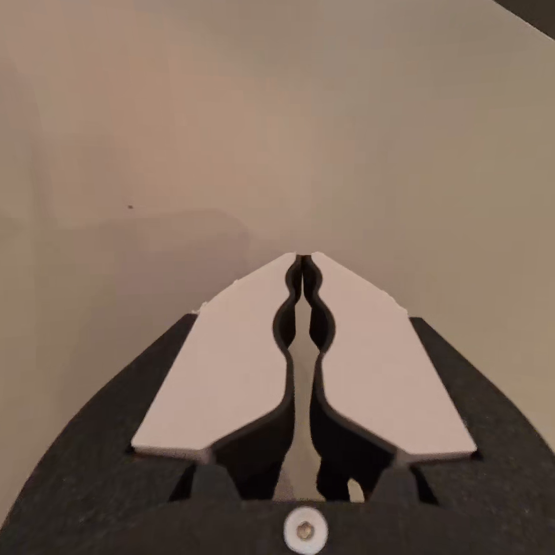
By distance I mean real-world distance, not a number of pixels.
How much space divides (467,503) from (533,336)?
0.163 meters

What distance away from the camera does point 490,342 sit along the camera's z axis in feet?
0.580

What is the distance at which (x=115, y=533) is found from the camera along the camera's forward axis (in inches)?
1.95

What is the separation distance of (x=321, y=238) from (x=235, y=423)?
0.449ft

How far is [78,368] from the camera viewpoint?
0.173m

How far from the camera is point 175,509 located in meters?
0.052

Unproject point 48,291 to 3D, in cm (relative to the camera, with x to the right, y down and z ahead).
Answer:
(-11.0, 0.7, 18.2)

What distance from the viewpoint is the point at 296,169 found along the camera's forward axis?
0.202 metres

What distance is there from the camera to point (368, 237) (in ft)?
0.628

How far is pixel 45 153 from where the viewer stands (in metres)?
0.202

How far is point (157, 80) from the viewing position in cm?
21.5

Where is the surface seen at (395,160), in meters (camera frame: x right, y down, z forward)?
(0.070, -0.068, 0.204)

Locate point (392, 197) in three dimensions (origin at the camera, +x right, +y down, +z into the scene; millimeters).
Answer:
(66, -45, 198)

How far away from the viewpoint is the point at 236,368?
0.079 meters
